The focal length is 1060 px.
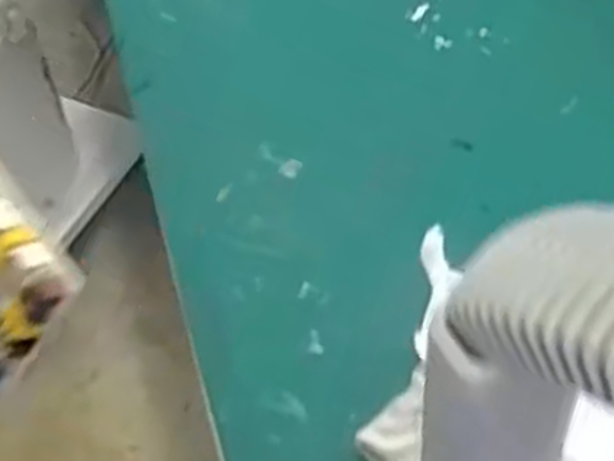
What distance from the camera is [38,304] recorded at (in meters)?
0.354

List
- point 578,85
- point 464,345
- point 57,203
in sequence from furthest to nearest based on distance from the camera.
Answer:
point 57,203 → point 578,85 → point 464,345

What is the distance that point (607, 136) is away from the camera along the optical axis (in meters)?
0.627

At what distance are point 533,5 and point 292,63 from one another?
161 mm

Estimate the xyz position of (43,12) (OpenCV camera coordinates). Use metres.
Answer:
(-0.512, -0.422, 2.018)

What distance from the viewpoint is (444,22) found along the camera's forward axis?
0.689 m

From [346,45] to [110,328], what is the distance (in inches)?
33.38

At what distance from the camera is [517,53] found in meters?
0.669

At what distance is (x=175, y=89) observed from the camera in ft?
2.269

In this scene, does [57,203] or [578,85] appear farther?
[57,203]

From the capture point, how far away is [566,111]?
641 mm

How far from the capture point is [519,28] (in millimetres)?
679

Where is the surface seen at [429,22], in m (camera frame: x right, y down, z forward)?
(0.080, -0.136, 0.689)

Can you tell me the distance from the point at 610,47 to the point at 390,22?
0.139 meters

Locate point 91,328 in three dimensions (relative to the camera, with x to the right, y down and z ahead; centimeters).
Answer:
(-29.5, 13.3, 145.4)

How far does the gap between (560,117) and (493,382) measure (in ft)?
1.388

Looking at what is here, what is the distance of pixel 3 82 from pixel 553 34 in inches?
34.79

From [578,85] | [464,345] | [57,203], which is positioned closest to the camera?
[464,345]

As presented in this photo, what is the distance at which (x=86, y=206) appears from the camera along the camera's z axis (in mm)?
1522

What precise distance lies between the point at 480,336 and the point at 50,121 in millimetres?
1293

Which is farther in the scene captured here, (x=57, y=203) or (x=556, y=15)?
(x=57, y=203)

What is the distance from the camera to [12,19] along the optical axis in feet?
4.175

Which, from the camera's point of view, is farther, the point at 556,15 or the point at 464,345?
the point at 556,15
